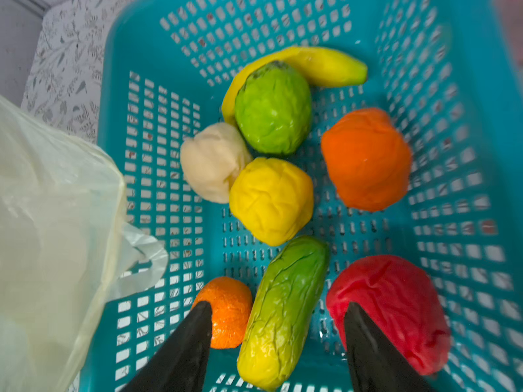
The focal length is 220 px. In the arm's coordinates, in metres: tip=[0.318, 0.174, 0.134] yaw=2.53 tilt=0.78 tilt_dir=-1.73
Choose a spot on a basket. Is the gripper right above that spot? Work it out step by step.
Basket: pixel (475, 224)
Going straight down, the gripper lands at: (319, 281)
Gap right in the image ~ 0.085 m
Gap up in the image ~ 0.035 m
Image right, in the arm's axes = (cos(yaw), sin(yaw)) = (cos(2.53), sin(2.53)) = (-0.819, 0.574)
Image up, in the arm's axes = (-sin(yaw), cos(yaw)) = (-0.574, -0.819)
Move = gap right * image right + gap up * image up = 0.085 * (-0.819, 0.574) + 0.035 * (-0.574, -0.819) = (-0.090, 0.020) m
Goal = tip + move = (0.318, 0.174) + (-0.090, 0.020) = (0.228, 0.194) m
Distance to move = sqrt((-0.090)**2 + 0.020**2) = 0.092 m
Lined up (within 0.02 m)? 0.092 >= 0.02, so no
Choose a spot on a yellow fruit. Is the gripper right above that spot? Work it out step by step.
Yellow fruit: pixel (272, 188)
Going straight down, the gripper lands at: (319, 281)
Gap right in the image ~ -0.027 m
Gap up in the image ~ 0.064 m
Image right, in the arm's axes = (cos(yaw), sin(yaw)) = (cos(2.53), sin(2.53)) = (-0.819, 0.574)
Image up, in the arm's axes = (-sin(yaw), cos(yaw)) = (-0.574, -0.819)
Move = gap right * image right + gap up * image up = -0.027 * (-0.819, 0.574) + 0.064 * (-0.574, -0.819) = (-0.015, -0.068) m
Goal = tip + move = (0.318, 0.174) + (-0.015, -0.068) = (0.303, 0.106) m
Distance to move = sqrt((-0.015)**2 + (-0.068)**2) = 0.070 m
Lined up (within 0.02 m)? 0.070 >= 0.02, so no
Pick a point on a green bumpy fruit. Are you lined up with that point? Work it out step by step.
Green bumpy fruit: pixel (272, 107)
Going straight down, the gripper lands at: (319, 281)
Gap right in the image ~ -0.024 m
Gap up in the image ~ 0.123 m
Image right, in the arm's axes = (cos(yaw), sin(yaw)) = (cos(2.53), sin(2.53)) = (-0.819, 0.574)
Image up, in the arm's axes = (-sin(yaw), cos(yaw)) = (-0.574, -0.819)
Move = gap right * image right + gap up * image up = -0.024 * (-0.819, 0.574) + 0.123 * (-0.574, -0.819) = (-0.051, -0.115) m
Goal = tip + move = (0.318, 0.174) + (-0.051, -0.115) = (0.267, 0.059) m
Distance to move = sqrt((-0.051)**2 + (-0.115)**2) = 0.126 m
Lined up (within 0.02 m)? 0.126 >= 0.02, so no
